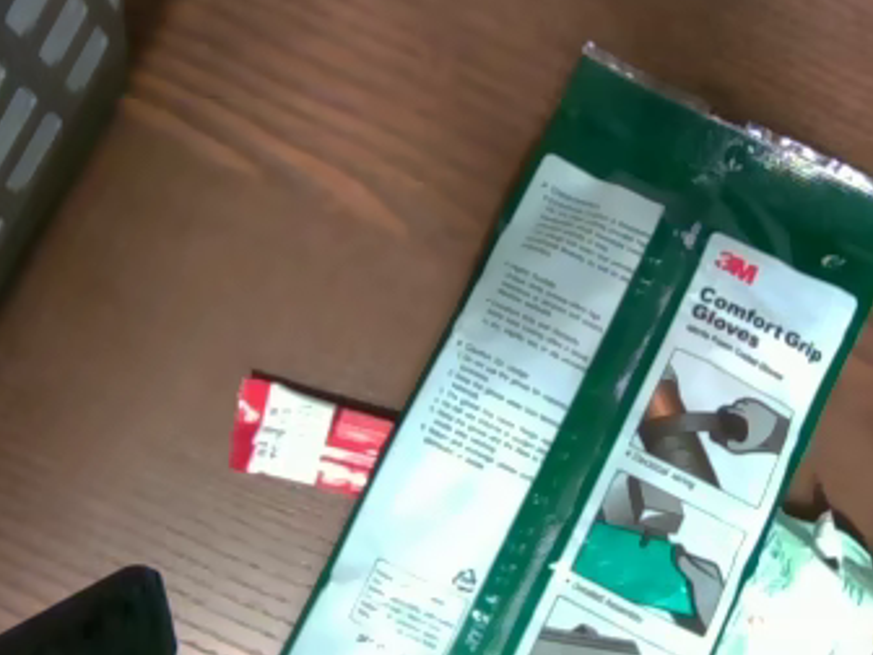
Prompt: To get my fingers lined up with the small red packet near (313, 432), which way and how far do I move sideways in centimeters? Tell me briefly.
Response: About 8.4 cm left, I think.

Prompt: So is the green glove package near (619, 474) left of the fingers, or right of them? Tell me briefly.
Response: Right, I think.

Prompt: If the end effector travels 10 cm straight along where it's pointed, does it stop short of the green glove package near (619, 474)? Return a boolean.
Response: True

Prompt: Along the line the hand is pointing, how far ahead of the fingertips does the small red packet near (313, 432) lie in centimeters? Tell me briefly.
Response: Around 18.4 cm forward.

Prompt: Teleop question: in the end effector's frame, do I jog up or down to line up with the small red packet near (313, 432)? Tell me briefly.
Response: Shift down.

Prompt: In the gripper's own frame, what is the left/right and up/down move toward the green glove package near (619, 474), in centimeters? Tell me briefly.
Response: Move the gripper 2.6 cm right and 10.5 cm down.

